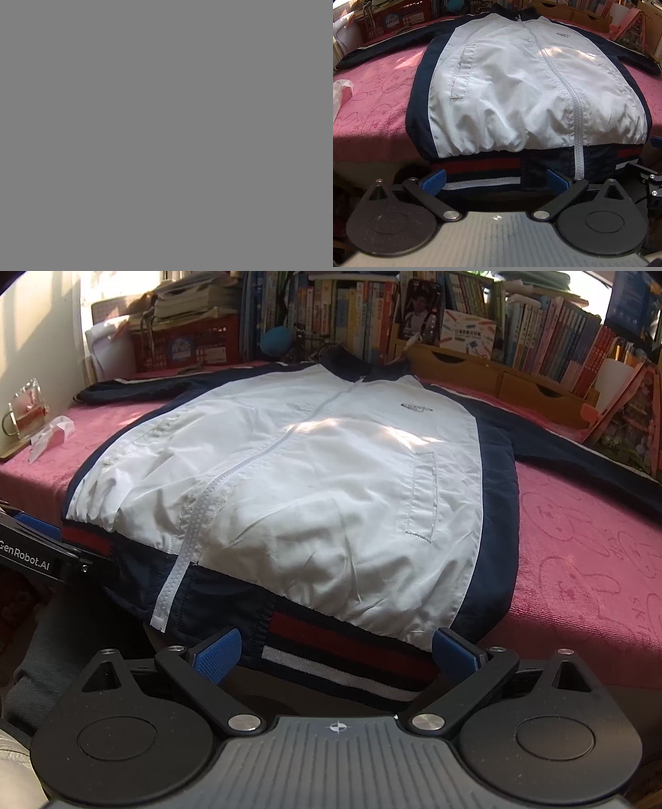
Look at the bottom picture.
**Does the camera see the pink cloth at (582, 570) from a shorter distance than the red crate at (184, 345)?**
yes

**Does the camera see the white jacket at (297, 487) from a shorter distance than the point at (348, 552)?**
no

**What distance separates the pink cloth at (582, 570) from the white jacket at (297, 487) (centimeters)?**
23.7

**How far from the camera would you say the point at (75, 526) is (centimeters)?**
21.7

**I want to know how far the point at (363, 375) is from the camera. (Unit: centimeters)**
54.5

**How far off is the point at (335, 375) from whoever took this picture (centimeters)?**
51.7

